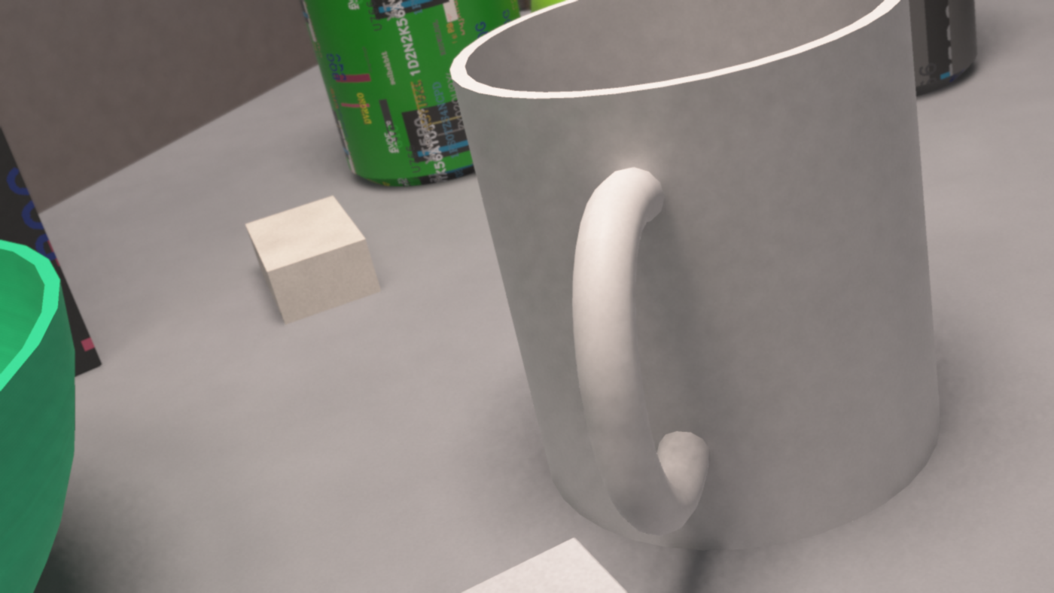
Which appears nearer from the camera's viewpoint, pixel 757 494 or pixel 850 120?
pixel 850 120

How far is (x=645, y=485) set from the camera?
0.609 feet

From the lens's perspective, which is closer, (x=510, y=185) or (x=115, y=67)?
(x=510, y=185)

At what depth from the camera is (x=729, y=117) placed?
0.19m

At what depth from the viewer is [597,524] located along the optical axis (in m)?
0.25

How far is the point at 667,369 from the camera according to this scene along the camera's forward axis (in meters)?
0.21

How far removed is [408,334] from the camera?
1.149ft

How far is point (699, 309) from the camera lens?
0.21 meters

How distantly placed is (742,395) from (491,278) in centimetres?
17.0

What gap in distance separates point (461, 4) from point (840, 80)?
0.27 meters

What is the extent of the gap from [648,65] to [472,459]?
0.337 ft

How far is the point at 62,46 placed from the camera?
3382mm

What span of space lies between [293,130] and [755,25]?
0.37 metres

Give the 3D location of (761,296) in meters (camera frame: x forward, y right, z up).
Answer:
(0.206, 0.041, 0.000)

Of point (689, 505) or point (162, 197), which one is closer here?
point (689, 505)

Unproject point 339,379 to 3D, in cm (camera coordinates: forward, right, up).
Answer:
(33.3, -5.3, -2.4)

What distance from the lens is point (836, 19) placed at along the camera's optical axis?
24.9 cm
